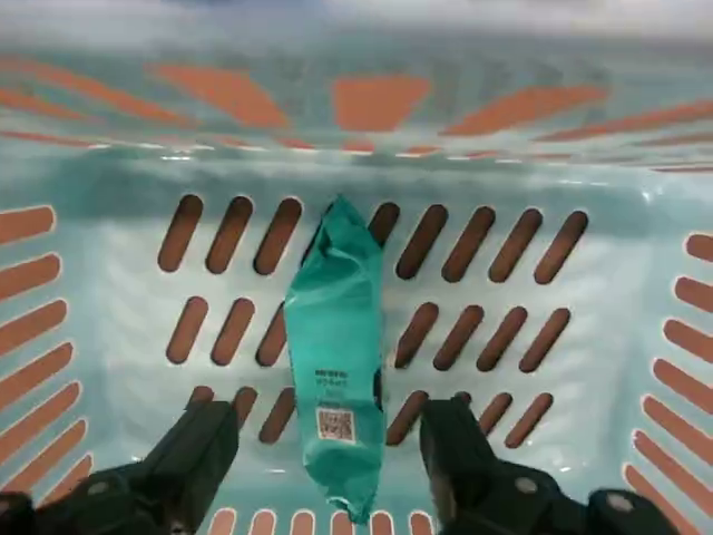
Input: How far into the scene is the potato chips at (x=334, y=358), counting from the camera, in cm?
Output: 16.3
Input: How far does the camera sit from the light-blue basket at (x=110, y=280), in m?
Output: 0.198
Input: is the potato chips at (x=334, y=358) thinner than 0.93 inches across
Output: no
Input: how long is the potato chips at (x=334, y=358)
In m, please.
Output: 0.128
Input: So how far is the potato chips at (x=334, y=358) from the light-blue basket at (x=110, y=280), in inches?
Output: 4.5
